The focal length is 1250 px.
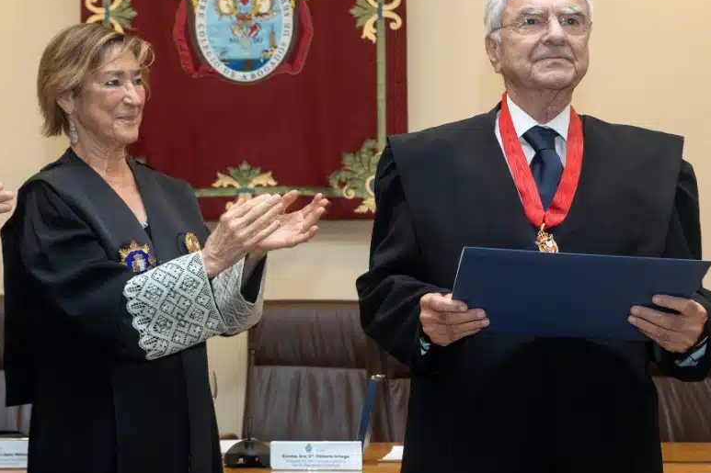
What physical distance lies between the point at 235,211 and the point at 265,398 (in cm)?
191

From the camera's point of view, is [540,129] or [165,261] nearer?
[540,129]

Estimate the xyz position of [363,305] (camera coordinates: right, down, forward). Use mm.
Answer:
(13, 113, 2059)

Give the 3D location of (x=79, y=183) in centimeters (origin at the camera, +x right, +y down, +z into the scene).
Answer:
(-55, -11, 245)

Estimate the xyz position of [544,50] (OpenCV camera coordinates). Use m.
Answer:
(0.30, -0.30, 2.05)

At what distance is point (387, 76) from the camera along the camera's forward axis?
15.6ft

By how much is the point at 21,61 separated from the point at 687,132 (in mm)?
2591

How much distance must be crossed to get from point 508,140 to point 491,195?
0.11m

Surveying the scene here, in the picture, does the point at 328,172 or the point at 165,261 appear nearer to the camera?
the point at 165,261

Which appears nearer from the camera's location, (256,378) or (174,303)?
(174,303)

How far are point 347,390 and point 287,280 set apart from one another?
34.5 inches

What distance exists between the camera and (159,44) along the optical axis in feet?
15.5

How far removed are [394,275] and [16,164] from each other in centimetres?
309

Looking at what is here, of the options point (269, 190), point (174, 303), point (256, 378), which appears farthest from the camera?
point (269, 190)

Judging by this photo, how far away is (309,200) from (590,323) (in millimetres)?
2974

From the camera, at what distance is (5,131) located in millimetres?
4781

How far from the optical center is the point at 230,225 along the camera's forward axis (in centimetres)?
213

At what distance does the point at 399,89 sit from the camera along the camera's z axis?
15.6 feet

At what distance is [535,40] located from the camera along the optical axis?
2063mm

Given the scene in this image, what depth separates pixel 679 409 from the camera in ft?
13.1

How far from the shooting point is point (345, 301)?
432 centimetres

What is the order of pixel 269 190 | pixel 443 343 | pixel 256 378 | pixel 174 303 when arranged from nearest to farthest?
pixel 443 343
pixel 174 303
pixel 256 378
pixel 269 190

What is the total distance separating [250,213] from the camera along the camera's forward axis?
2141 mm
